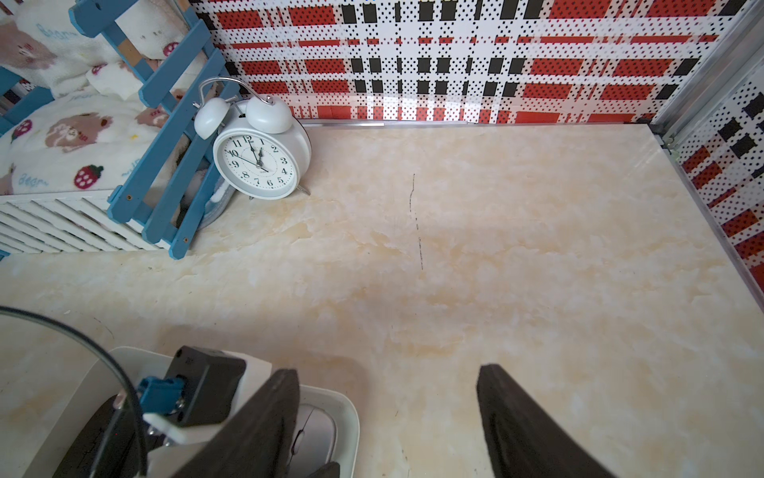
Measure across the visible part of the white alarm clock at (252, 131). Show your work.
True span ~ 13.0 cm
Endpoints: (249, 195), (255, 92)
Apparent span = sqrt((255 - 249)**2 + (195 - 92)**2) = 103 px
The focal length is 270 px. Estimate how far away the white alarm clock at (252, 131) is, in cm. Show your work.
Depth = focal length * true span / apparent span = 270 * 13.0 / 103 = 34.1 cm
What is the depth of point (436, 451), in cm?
23.9
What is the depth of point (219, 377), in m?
0.142
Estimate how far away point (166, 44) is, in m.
0.359
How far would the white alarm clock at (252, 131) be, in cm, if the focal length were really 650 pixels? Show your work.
Depth = focal length * true span / apparent span = 650 * 13.0 / 103 = 82.0 cm
